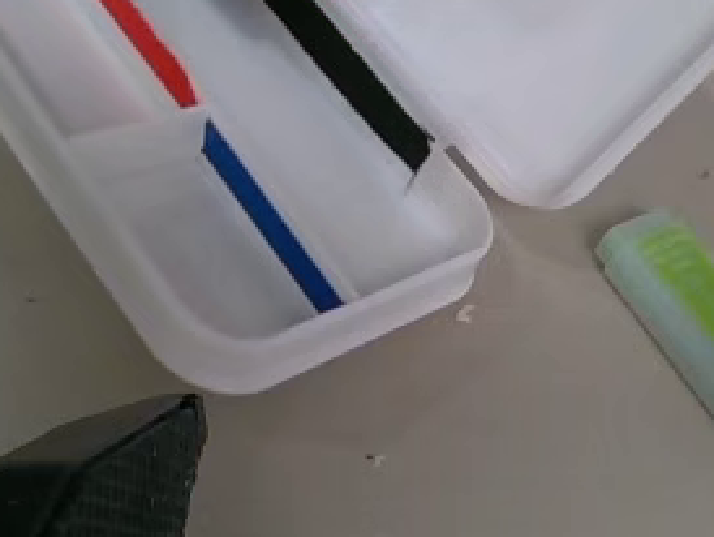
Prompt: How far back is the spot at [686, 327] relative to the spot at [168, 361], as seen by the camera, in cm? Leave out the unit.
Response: 5.5

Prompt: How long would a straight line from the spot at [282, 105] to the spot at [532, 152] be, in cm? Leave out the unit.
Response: 6.5

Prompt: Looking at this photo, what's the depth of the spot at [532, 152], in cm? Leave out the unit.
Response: 26.8

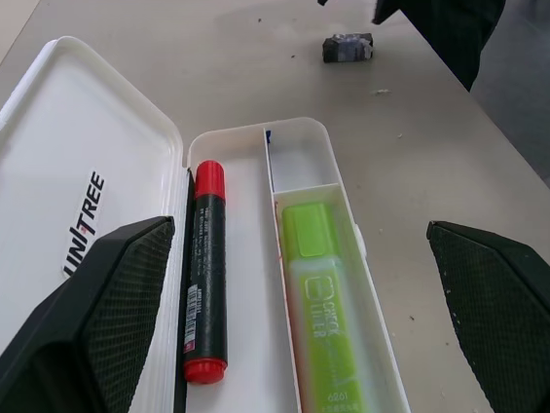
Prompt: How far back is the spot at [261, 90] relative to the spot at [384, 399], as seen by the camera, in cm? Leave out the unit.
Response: 15.4

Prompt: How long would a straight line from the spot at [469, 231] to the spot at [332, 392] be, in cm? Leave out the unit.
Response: 9.1

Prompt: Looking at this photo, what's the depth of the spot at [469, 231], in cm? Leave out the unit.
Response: 8.9

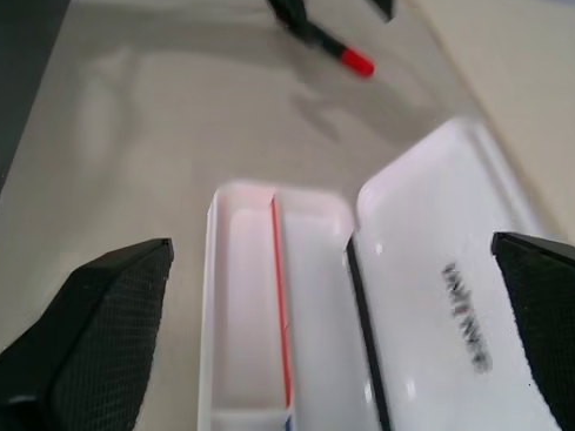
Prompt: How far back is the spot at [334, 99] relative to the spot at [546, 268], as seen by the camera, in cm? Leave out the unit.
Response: 31.6

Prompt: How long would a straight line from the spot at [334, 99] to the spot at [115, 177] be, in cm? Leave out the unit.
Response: 19.8

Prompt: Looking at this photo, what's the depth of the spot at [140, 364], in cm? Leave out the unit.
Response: 8.1

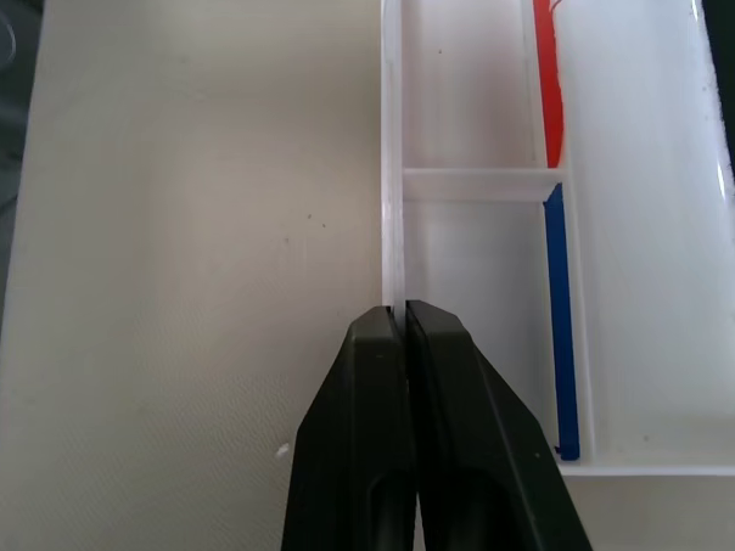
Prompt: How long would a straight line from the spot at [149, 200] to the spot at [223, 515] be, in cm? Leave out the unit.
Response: 7.4

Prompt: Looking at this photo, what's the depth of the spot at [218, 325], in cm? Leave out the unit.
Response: 10.8

